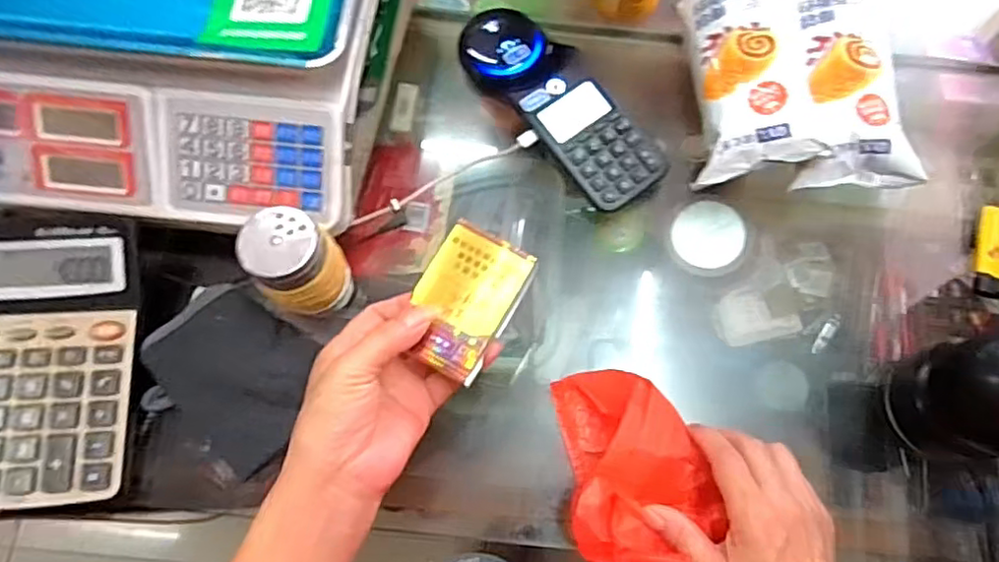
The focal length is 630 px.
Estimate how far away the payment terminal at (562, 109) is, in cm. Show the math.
Edge pixels: (475, 13), (637, 200)
Actual size ≈ 20.9 cm
Size in pixels = √((637 − 475)² + (200 − 13)²) = 247 px
Depth = focal length × actual size / size in pixels = 630 × 20.9 / 247 = 53.3 cm
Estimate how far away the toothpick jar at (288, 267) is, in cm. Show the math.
Edge pixels: (258, 211), (333, 312)
Actual size ≈ 8.9 cm
Size in pixels = √((333 − 258)² + (312 − 211)²) = 126 px
Depth = focal length × actual size / size in pixels = 630 × 8.9 / 126 = 44.5 cm
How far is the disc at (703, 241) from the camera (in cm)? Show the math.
Edge pixels: (668, 237), (748, 237)
Actual size ≈ 6.9 cm
Size in pixels = 748 − 668 = 80 px
Depth = focal length × actual size / size in pixels = 630 × 6.9 / 80 = 54.3 cm
